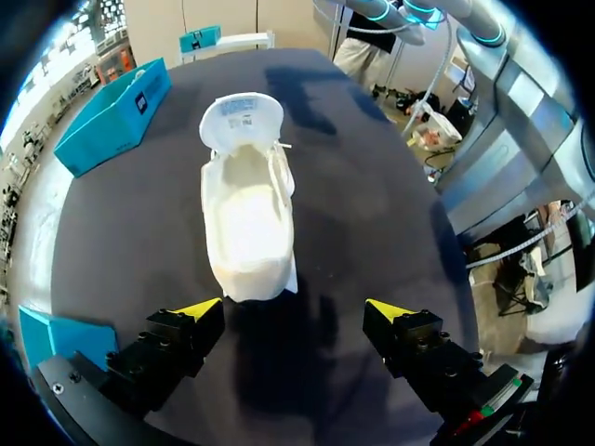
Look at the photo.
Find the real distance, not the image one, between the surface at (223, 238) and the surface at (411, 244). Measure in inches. Around 11 inches.
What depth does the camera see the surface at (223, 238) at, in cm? 14 centimetres from the camera.
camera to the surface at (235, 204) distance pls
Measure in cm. About 16 centimetres.
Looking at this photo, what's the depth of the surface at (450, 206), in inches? It's 21 inches away.
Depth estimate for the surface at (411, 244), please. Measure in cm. Roughly 28 centimetres from the viewpoint.
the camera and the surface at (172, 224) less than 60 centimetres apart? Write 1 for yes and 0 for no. 1
